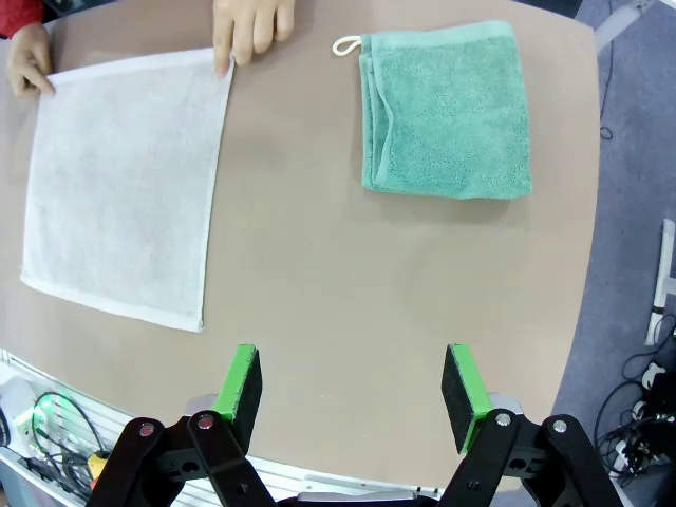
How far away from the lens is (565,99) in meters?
0.355

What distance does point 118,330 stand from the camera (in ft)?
1.464

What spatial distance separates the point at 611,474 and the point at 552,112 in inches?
66.90

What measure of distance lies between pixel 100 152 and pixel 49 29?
328mm

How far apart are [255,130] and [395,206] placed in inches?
6.95

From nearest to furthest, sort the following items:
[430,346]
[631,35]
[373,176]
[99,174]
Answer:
[373,176] → [430,346] → [99,174] → [631,35]

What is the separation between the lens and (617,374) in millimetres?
1193

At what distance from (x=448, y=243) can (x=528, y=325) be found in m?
0.129

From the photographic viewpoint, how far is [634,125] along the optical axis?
3.625ft

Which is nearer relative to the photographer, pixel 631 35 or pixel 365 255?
pixel 365 255

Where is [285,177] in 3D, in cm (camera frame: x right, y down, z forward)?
(-5.8, -9.1, 40.1)

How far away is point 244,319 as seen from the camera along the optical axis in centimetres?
41.9

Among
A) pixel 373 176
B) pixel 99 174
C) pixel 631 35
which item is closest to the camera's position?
pixel 373 176

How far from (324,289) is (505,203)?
0.699 ft

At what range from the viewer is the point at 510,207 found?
14.69 inches

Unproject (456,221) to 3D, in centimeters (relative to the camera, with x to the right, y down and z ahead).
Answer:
(12.1, -4.3, 38.1)

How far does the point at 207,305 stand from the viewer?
0.424 meters

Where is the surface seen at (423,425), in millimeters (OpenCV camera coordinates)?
(95, 184, 402)

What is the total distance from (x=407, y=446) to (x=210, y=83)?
1.593 feet

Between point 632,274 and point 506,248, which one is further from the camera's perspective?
point 632,274

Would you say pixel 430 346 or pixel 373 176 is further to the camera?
pixel 430 346

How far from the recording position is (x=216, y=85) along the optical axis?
403 millimetres

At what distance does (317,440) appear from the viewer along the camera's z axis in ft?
1.378
